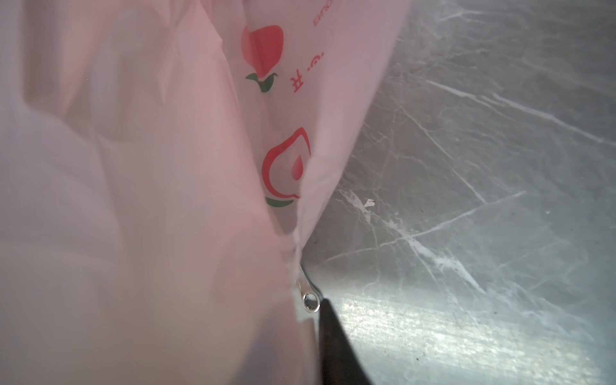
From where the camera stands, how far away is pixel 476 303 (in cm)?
14.2

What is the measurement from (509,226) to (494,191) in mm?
23

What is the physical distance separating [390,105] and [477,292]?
135 millimetres

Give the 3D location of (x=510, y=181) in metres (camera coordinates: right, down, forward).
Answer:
(0.135, -0.005, 0.140)

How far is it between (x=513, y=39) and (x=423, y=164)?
0.307 feet

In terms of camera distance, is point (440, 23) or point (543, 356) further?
point (440, 23)

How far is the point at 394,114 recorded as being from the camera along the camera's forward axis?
16.6 centimetres

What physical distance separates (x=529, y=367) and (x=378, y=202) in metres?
0.13

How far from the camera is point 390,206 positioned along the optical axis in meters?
0.16

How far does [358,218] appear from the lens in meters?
0.17

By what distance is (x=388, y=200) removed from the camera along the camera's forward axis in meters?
0.16

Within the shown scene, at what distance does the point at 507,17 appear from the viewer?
14.6 cm

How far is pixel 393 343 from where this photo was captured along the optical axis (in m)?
0.16

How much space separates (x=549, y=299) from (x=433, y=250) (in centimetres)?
6.4

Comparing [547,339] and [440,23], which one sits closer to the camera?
[547,339]

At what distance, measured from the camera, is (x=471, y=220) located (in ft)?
0.48

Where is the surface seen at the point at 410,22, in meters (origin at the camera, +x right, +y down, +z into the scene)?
(0.084, -0.121, 0.167)

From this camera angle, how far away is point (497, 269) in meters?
0.14

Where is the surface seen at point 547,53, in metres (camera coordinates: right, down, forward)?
(0.156, -0.081, 0.137)

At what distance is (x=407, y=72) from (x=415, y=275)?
142 mm
